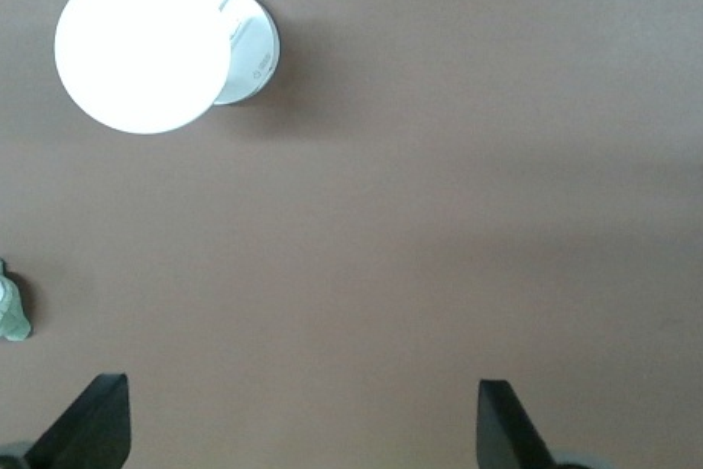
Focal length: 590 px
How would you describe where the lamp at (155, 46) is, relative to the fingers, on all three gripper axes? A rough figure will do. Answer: left by 115 millimetres, up by 138 millimetres, forward by 246 millimetres
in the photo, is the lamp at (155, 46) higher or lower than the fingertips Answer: higher
